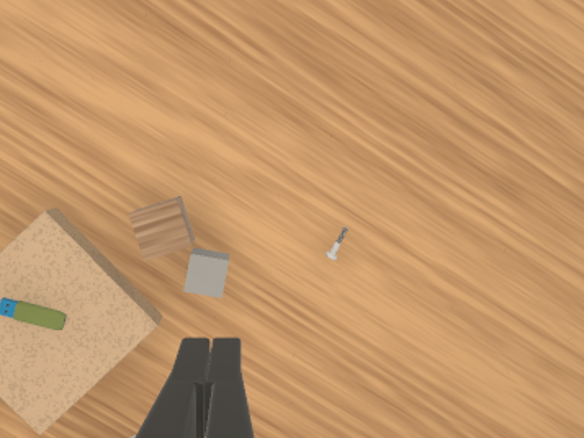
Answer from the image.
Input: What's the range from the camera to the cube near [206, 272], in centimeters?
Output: 37.4
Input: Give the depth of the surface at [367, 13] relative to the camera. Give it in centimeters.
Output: 39.8
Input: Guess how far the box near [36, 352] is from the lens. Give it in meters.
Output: 0.365
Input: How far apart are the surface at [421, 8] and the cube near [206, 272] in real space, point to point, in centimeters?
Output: 26.9
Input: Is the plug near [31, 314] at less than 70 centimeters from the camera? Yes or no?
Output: yes
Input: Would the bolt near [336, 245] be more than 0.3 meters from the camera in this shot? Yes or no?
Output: yes
